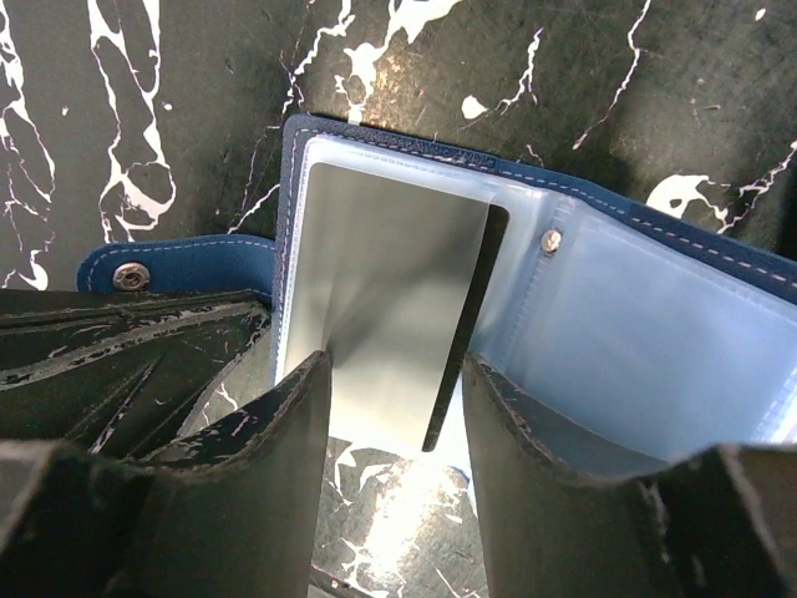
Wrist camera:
Determine whether the small metal rivet at 131,277 is positioned to the right of the gripper in the frame. True or false?
false
How far ahead of the fingertips is the small metal rivet at 131,277, measured along the gripper's pointing direction? In cm, please.
around 1.4 cm
